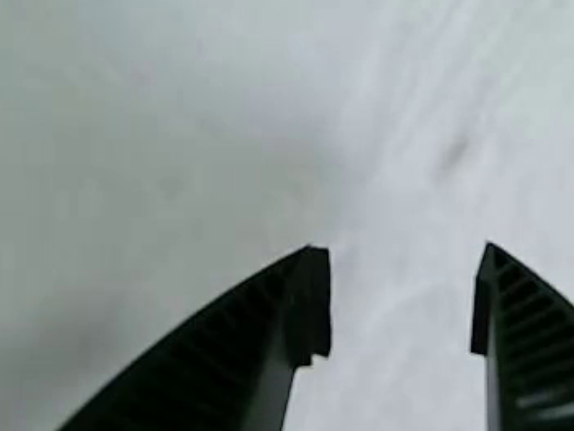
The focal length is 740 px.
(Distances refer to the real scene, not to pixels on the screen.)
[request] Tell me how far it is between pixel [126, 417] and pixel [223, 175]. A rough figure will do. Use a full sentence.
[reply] Pixel [126, 417] and pixel [223, 175] are 9 centimeters apart.
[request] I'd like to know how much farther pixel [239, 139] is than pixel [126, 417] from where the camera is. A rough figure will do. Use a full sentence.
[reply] Relative to pixel [126, 417], pixel [239, 139] is further back by 8 centimeters.
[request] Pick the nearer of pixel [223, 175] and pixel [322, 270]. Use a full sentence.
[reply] Pixel [223, 175] and pixel [322, 270] differ in depth, and the closer of them is pixel [322, 270].
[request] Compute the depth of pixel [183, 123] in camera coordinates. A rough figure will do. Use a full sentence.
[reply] The depth at pixel [183, 123] is 18 centimeters.
